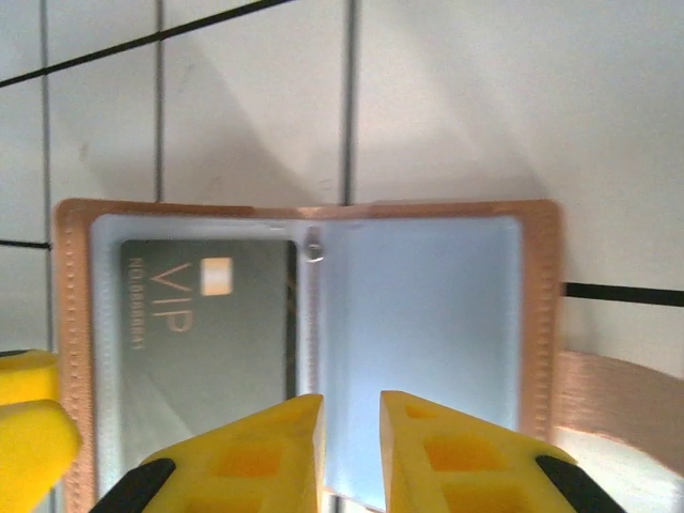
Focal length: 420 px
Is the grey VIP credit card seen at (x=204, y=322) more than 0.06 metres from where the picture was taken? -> yes
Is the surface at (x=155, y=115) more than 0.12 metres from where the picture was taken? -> yes
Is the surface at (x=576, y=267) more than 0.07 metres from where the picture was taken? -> yes
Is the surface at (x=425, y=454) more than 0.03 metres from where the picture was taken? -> yes
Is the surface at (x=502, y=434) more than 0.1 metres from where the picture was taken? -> no
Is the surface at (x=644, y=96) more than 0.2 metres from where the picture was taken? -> no
